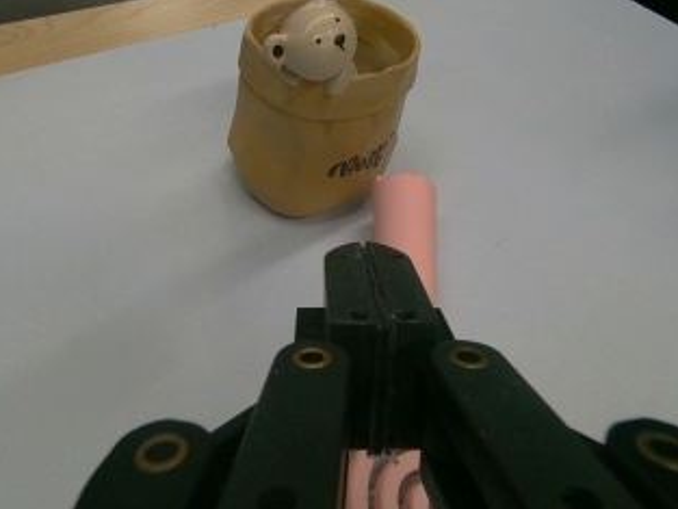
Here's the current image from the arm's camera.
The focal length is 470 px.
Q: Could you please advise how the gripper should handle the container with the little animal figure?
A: Grip gently and keep it upright
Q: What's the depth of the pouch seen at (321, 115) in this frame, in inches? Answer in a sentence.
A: Measured from the camera, the pouch seen at (321, 115) is 7 inches away.
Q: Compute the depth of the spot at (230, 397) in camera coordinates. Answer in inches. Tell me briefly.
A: The scene depth at the spot at (230, 397) is 7 inches.
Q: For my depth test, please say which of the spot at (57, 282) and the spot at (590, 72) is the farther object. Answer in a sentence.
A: Of the spot at (57, 282) and the spot at (590, 72), the one farther from the camera is the spot at (590, 72).
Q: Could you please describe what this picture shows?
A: A black gripper with closed fingers is over a pink object on a pale surface, with a tan sack-shaped pot holding a small white animal figure just beyond it.
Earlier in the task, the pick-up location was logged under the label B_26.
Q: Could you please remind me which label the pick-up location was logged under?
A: B_26
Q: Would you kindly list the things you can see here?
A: Tan pot with animal figure, pink object, black gripper, pale tabletop, wooden edge
